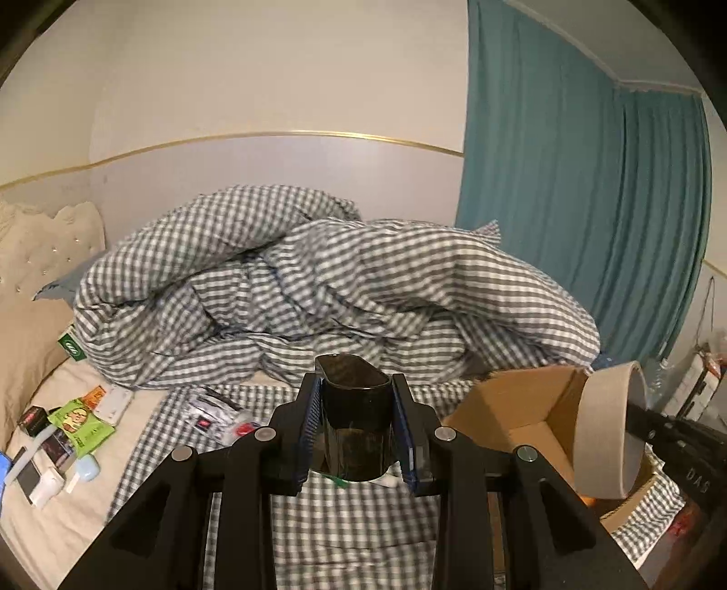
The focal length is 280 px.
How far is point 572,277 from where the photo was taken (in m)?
1.71

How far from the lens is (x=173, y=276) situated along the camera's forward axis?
16.30 inches

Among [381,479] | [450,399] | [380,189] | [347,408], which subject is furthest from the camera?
[380,189]

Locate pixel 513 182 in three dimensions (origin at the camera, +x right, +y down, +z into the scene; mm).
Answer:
(939, -754, 1320)

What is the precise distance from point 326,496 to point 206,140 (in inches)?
56.11

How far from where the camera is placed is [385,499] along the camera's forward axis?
345 mm

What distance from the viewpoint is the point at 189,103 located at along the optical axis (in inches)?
35.23

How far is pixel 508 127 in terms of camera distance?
1150 mm

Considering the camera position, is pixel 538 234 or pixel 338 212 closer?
pixel 338 212

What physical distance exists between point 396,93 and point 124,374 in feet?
4.77

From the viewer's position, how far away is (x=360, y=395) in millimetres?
102

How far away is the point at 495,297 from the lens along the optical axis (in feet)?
1.41

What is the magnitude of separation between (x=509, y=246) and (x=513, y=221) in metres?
0.16

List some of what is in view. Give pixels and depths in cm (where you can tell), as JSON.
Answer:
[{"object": "tape roll", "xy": [604, 431]}, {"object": "box", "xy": [508, 409], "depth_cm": 42.1}, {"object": "teal curtain", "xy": [567, 227], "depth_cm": 150.6}, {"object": "green packet", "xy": [79, 425]}, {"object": "dark glossy cup", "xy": [354, 427], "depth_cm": 10.3}, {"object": "bunched grey checked duvet", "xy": [318, 291], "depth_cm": 47.8}]

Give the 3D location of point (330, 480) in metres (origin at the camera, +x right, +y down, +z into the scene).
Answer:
(-0.035, 0.259, 0.371)

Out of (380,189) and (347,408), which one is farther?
(380,189)

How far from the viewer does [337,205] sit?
2.019 feet

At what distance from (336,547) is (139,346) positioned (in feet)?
1.56
